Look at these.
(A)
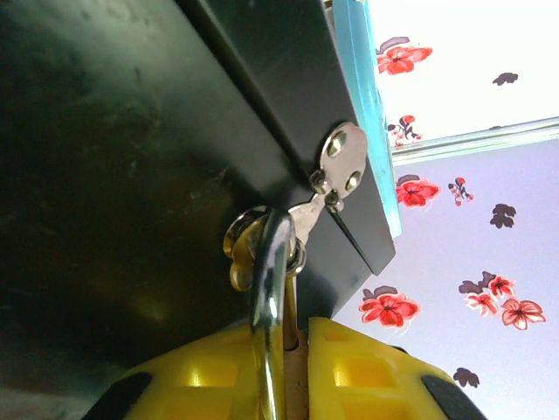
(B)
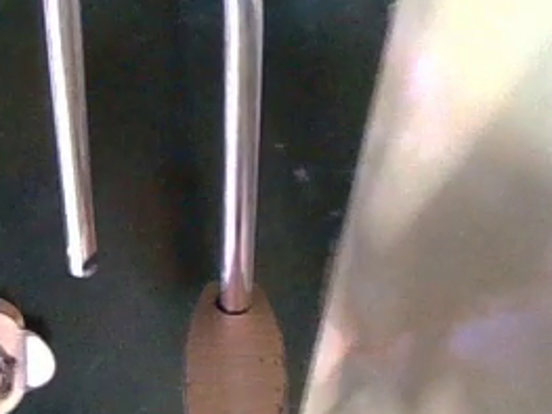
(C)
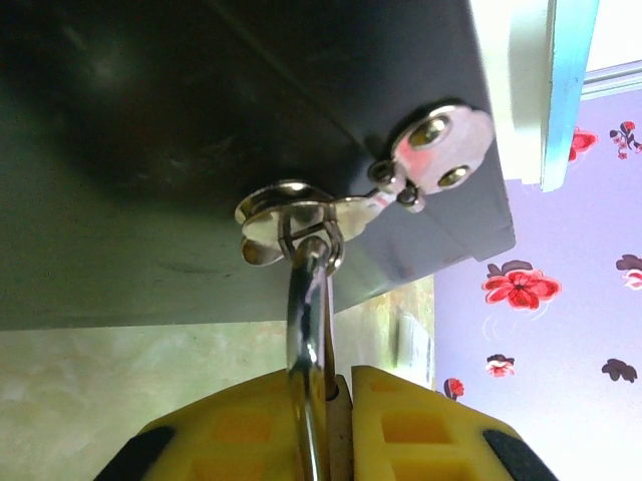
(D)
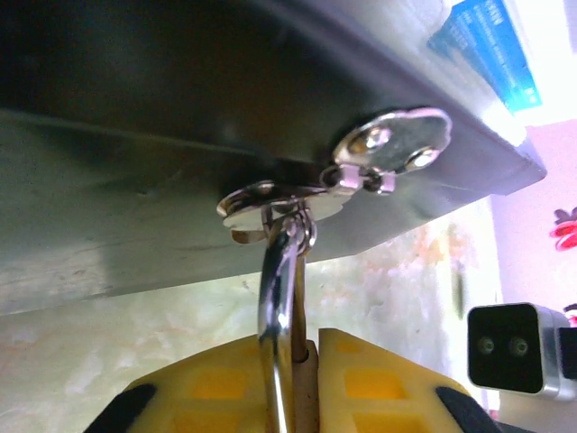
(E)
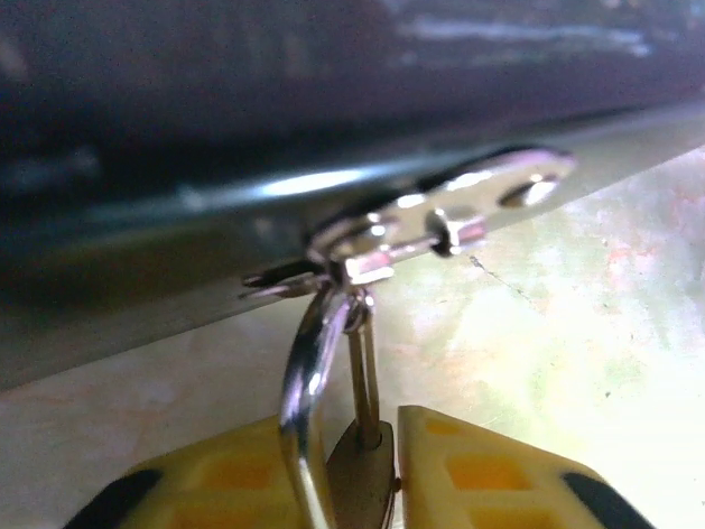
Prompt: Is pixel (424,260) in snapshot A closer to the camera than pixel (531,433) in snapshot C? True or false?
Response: false

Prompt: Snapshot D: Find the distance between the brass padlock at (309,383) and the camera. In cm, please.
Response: around 6.9 cm

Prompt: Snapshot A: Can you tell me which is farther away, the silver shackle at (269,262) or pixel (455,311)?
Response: pixel (455,311)

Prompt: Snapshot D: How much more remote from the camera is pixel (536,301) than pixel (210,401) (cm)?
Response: around 54.5 cm

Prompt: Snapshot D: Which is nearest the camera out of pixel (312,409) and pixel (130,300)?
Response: pixel (312,409)

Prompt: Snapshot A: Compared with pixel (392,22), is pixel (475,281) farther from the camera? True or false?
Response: true

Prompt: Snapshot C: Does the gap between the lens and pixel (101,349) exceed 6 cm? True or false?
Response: true

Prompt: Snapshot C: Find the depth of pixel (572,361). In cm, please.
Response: around 61.9 cm

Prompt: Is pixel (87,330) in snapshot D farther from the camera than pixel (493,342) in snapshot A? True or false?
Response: false

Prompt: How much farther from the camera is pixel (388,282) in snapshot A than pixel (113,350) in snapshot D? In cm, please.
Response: 62.0 cm

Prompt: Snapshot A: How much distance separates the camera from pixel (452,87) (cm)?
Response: around 66.6 cm

